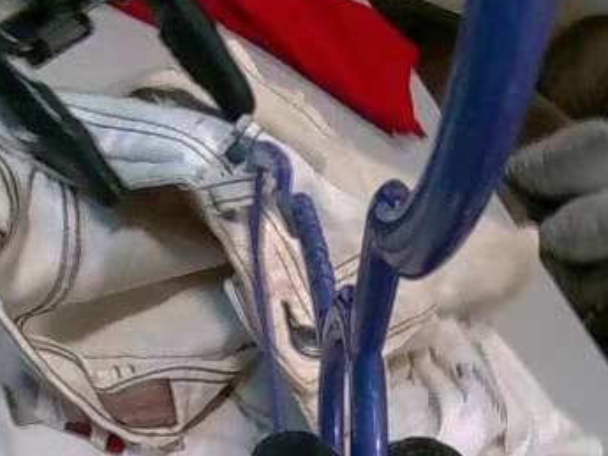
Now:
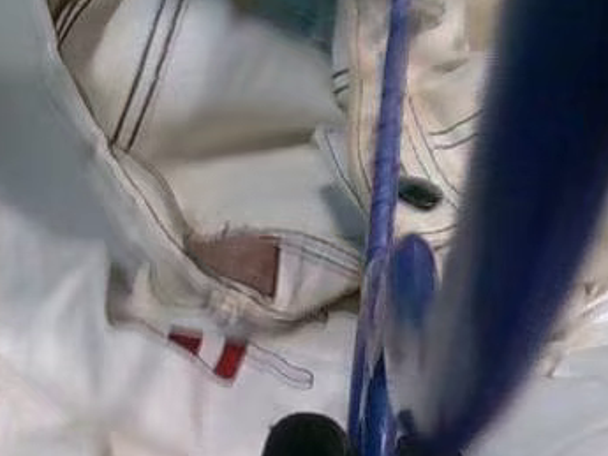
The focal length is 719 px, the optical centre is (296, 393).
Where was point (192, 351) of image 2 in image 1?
[86, 437]
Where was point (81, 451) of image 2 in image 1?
out of view
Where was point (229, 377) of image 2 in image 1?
[119, 452]
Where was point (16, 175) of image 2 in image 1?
out of view
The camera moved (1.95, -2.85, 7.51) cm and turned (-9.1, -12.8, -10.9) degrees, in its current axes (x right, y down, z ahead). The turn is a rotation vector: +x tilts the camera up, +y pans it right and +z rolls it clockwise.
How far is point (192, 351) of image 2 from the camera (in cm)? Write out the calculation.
Same point in image 1: (86, 437)
Lens distortion: small
Corrected for the turn = (86, 437) rotated by (9.1, 12.8, 10.9) degrees = (257, 299)
Parallax in x = 257 - 192 = 65 px
Pixels from centre = 257 - 296 = -39 px
Depth = (focal length · move right - pixels from centre · move ahead) / parallax = (719 · 1.95 - (-39) · 7.51) / 65 = (1402.05 - (-292.89)) / 65 = 1694.94 / 65 = 26.1 cm
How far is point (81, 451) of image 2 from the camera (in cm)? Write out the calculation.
Same point in image 1: out of view, so can't triangulate
Depth by eye ≈ 24.9 cm
